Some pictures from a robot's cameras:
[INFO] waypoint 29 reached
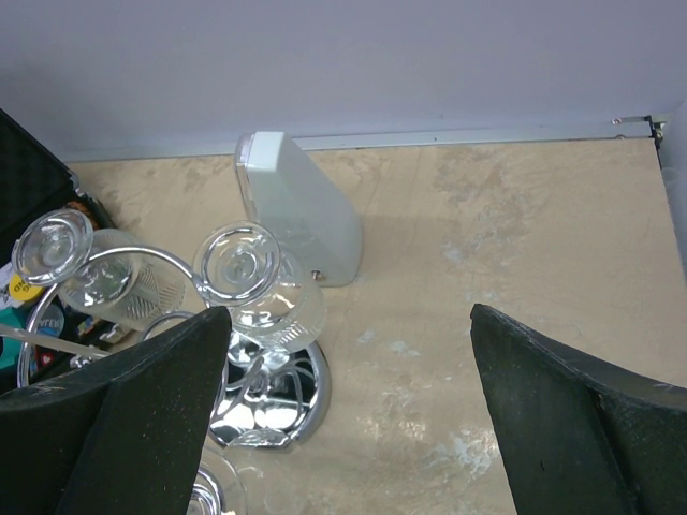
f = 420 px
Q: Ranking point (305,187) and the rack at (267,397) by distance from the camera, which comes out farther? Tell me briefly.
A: The more distant is the rack at (267,397).
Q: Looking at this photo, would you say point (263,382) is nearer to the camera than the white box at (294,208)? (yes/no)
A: no
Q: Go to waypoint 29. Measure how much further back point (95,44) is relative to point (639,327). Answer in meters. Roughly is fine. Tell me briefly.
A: About 0.07 meters.
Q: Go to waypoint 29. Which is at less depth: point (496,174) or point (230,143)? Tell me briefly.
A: Going with point (496,174).
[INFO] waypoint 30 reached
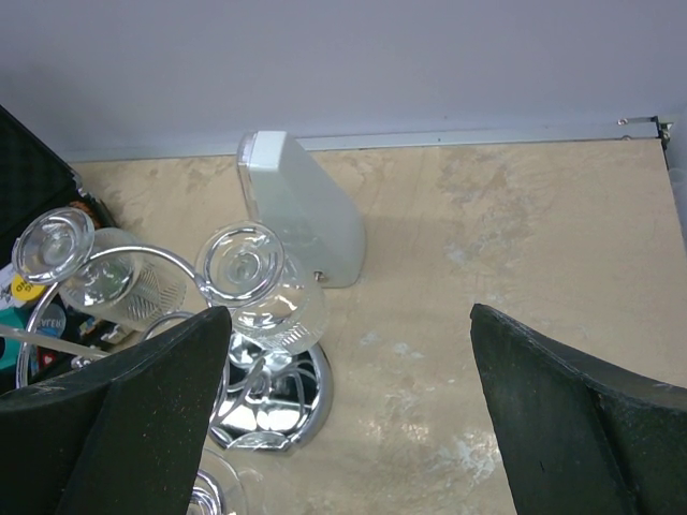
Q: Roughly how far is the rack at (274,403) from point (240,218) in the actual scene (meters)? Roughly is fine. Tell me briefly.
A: About 0.24 meters.
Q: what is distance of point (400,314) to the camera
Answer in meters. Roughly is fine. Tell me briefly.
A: I'd say 0.46 meters.
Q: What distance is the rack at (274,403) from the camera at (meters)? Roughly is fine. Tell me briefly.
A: The camera is 0.43 meters from the rack at (274,403).
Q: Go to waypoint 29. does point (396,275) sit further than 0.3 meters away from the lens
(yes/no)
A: yes
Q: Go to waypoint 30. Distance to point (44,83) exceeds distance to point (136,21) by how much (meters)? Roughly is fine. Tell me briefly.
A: Roughly 0.10 meters.
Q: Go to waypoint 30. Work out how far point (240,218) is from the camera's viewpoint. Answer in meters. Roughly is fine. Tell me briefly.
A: Its depth is about 0.55 meters.
